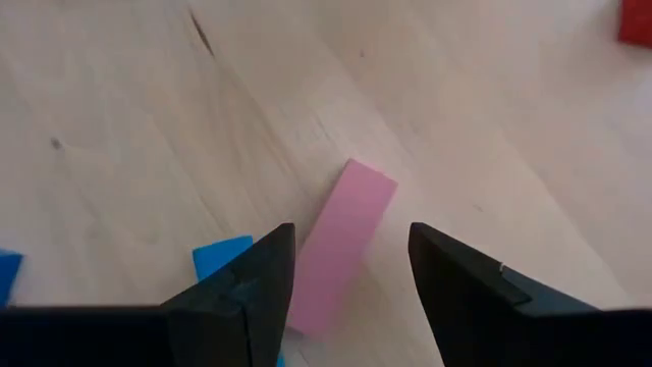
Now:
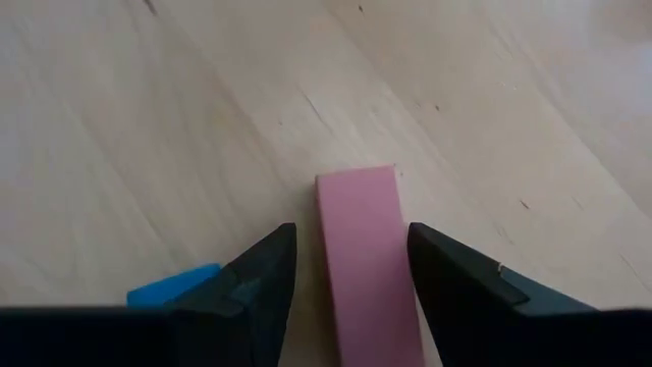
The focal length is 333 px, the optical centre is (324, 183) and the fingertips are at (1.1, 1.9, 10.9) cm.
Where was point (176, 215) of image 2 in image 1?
[223, 199]
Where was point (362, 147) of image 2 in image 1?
[358, 158]
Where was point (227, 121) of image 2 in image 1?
[260, 134]
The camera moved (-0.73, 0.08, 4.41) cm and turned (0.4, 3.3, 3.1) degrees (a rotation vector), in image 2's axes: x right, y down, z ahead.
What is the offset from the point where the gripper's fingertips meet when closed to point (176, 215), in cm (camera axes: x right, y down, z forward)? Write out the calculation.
In image 1: (223, 199)
Lens distortion: small
Without the rotation = (223, 199) rotated by (-0.4, -3.3, -3.1) degrees = (203, 208)
Disparity in x = 203 - 176 = 27 px
Pixels from centre = 203 - 324 = -121 px
Depth = (focal length * move right - pixels from centre * move ahead) / disparity = (333 * (-0.73) - (-121) * 4.41) / 27 = (-243.09 - (-533.61)) / 27 = 290.52 / 27 = 10.8 cm
Right of the camera = (x - centre x) * depth / focal length = (176 - 324) * 10.8 / 333 = -4.8 cm
Down from the camera = (y - centre y) * depth / focal length = (215 - 183) * 10.8 / 333 = 1.0 cm
Offset = (right, down, depth) - fingertips = (-4.8, 1.0, 10.8) - (1.1, 1.9, 10.9) = (-5.9, -0.9, -0.1) cm
Between the fingers? no
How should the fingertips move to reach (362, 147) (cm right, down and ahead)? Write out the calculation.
In image 1: (358, 158)
Lens distortion: small
Without the rotation = (358, 158) rotated by (-0.4, -3.3, -3.1) degrees = (337, 159)
Disparity in x = 337 - 362 = -25 px
Pixels from centre = 337 - 324 = 13 px
Depth = (focal length * move right - pixels from centre * move ahead) / disparity = (333 * (-0.73) - 13 * 4.41) / (-25) = (-243.09 - 57.33) / (-25) = -300.42 / (-25) = 12.0 cm
Right of the camera = (x - centre x) * depth / focal length = (362 - 324) * 12.0 / 333 = 1.4 cm
Down from the camera = (y - centre y) * depth / focal length = (147 - 183) * 12.0 / 333 = -1.3 cm
Offset = (right, down, depth) - fingertips = (1.4, -1.3, 12.0) - (1.1, 1.9, 10.9) = (0.3, -3.2, 1.1) cm
Between the fingers? no
